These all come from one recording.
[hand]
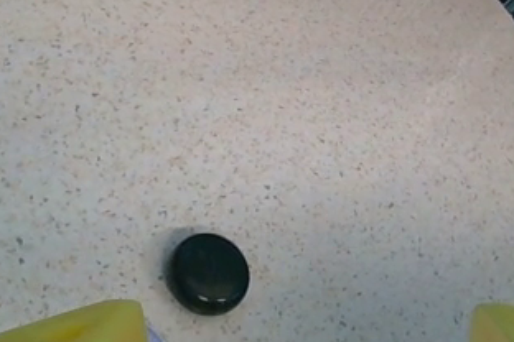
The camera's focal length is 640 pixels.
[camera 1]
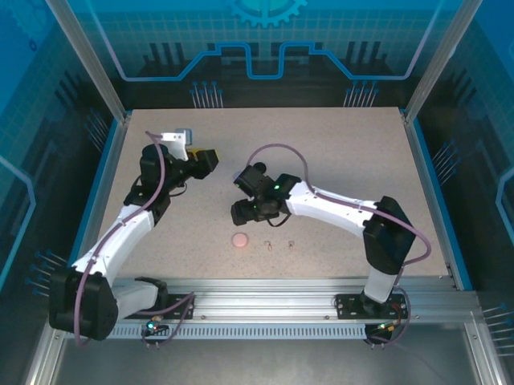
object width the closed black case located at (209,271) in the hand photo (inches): 1.9
